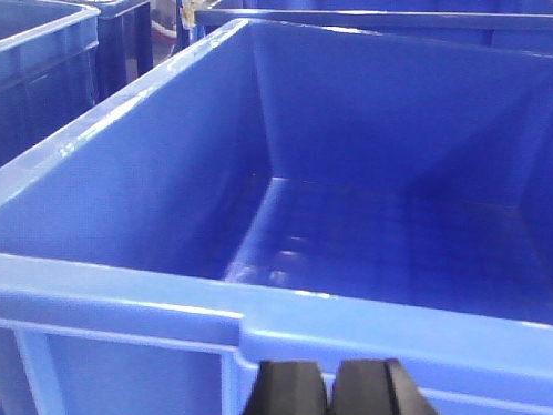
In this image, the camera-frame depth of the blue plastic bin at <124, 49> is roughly twenty-five inches.
